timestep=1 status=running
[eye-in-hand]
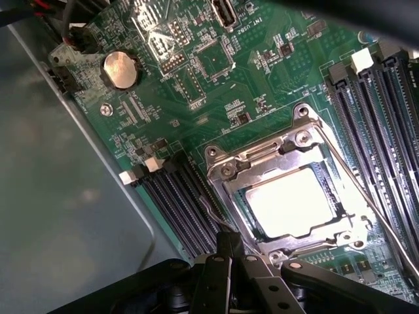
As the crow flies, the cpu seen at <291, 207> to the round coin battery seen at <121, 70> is 5.0 inches.
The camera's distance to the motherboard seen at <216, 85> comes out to 5.6 inches.
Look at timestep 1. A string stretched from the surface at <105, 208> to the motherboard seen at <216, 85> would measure 3.8 inches.
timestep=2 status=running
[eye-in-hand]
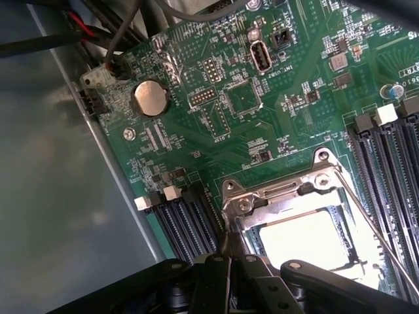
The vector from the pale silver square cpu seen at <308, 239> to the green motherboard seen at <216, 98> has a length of 3.9 inches.
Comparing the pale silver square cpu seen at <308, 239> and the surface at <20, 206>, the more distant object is the pale silver square cpu seen at <308, 239>.
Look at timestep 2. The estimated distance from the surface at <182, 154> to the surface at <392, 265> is 5.6 inches.
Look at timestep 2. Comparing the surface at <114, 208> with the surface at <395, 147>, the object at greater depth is the surface at <114, 208>.
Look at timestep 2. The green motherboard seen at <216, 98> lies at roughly 5.8 inches from the camera.
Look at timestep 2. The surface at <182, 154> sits 6.3 inches from the camera.
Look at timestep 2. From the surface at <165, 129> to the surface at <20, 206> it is 3.3 inches.
